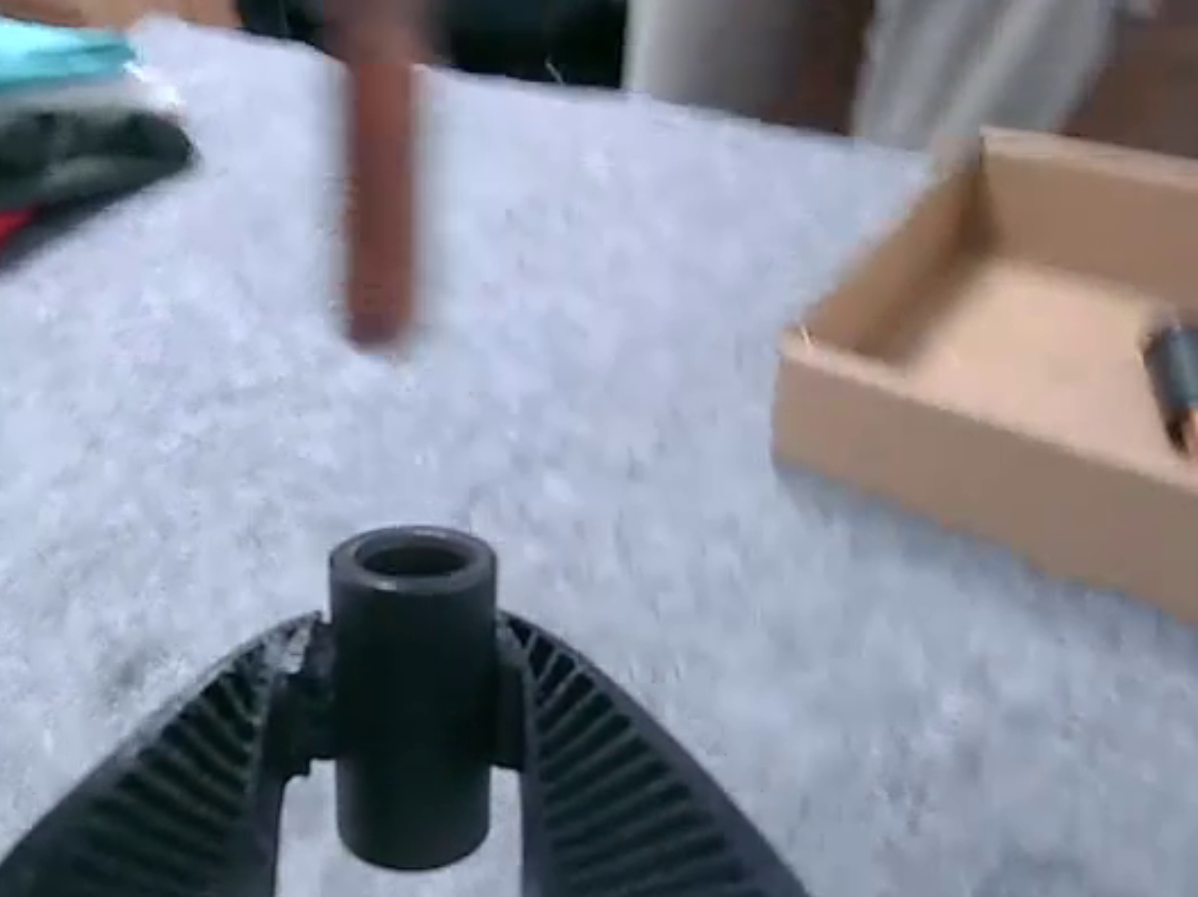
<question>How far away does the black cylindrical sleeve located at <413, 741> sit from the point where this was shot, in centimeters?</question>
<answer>11.2 cm.</answer>
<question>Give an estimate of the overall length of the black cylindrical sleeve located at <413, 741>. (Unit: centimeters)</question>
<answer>3.9 cm.</answer>
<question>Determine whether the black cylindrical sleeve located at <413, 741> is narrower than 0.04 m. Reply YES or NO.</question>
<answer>YES.</answer>
